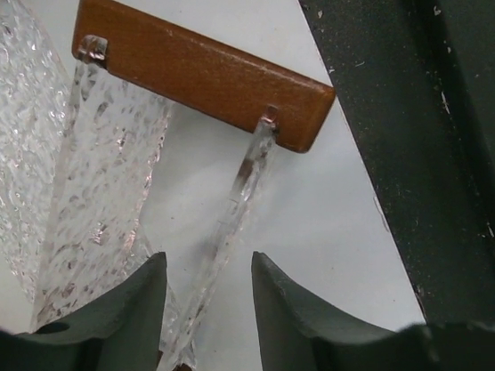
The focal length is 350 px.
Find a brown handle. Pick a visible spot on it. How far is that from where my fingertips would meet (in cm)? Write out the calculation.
Where the fingertips would meet: pixel (208, 248), depth ≈ 14.9 cm
Brown handle: pixel (187, 67), depth ≈ 9.7 cm
Forward = object depth - fingertip depth = 9.7 - 14.9 = -5.2 cm
Right of the fingertips ≈ -0.5 cm
Down from the fingertips ≈ -5.7 cm
Distance = sqrt(forward^2 + right^2 + down^2) = sqrt((-5.2)^2 + (-0.5)^2 + (-5.7)^2) = 7.7 cm
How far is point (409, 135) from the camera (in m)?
0.148
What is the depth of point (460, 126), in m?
0.139
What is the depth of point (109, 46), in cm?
10.2
